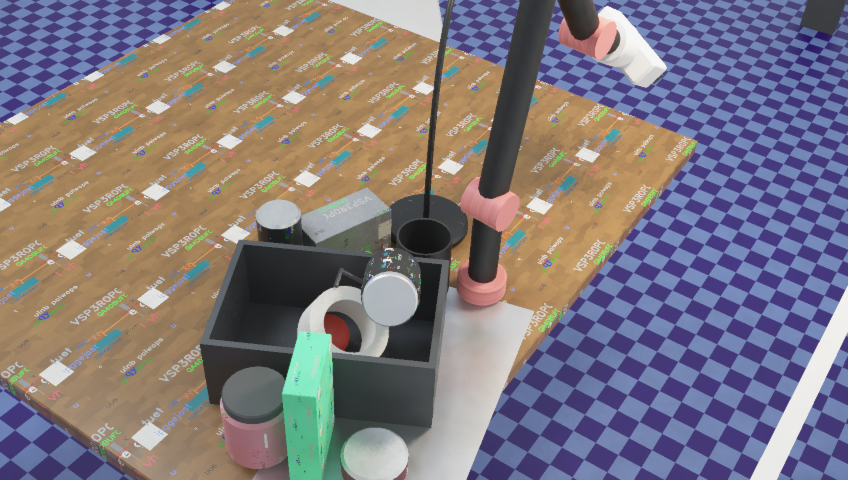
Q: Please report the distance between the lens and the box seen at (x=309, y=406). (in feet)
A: 3.6 ft
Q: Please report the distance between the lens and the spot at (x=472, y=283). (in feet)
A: 4.7 ft
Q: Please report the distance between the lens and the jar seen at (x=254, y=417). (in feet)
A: 3.8 ft
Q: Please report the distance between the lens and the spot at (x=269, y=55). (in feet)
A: 6.4 ft
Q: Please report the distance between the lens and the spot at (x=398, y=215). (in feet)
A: 5.2 ft
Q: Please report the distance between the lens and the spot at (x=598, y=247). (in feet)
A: 5.1 ft
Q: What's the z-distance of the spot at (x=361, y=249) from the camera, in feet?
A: 4.9 ft
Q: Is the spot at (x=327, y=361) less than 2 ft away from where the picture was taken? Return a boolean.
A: false
